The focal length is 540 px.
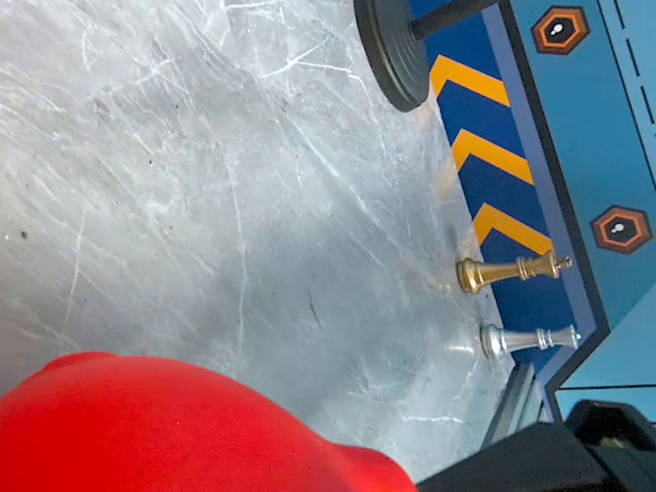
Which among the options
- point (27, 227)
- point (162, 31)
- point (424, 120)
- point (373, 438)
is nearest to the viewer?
point (27, 227)

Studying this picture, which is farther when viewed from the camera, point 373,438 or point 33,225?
point 373,438

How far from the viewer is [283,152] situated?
12.36 inches

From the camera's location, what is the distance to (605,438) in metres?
0.192

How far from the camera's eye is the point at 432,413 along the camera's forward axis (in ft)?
1.406

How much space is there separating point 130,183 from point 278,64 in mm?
160

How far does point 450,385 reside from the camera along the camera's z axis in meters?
0.474

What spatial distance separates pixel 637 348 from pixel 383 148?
384 mm

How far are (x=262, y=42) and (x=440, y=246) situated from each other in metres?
0.269

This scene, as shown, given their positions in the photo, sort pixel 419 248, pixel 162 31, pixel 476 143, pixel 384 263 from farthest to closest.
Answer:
1. pixel 476 143
2. pixel 419 248
3. pixel 384 263
4. pixel 162 31

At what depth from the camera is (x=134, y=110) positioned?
0.677 feet

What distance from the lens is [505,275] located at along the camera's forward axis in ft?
1.799

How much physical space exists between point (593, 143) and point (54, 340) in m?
0.622

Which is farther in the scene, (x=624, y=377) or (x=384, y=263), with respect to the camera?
(x=624, y=377)

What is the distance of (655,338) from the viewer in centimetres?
68.2

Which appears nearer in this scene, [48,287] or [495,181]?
[48,287]

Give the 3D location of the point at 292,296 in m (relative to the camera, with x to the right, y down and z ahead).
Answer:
(-0.020, 0.024, 0.289)

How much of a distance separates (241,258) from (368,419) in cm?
13.6

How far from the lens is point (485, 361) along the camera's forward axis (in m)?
0.569

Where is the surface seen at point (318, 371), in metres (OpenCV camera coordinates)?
(-0.008, 0.061, 0.298)

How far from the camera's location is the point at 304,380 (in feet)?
0.931

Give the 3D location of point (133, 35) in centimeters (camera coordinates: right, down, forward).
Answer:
(-8.1, -8.4, 21.5)

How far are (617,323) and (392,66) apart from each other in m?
0.380
